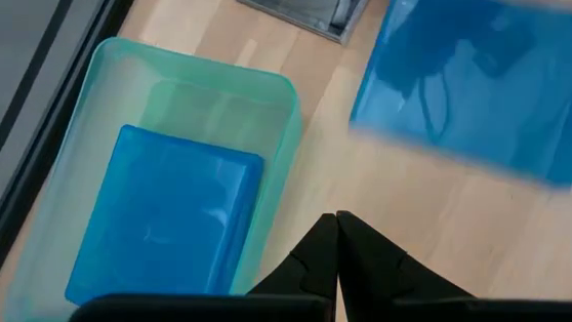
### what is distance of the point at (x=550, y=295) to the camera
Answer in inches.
9.6

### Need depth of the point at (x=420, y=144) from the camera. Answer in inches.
11.1

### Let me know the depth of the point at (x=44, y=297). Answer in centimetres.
33.0

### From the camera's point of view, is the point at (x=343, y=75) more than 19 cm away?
Yes.

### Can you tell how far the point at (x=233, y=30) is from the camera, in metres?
0.341

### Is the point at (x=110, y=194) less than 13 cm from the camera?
No.

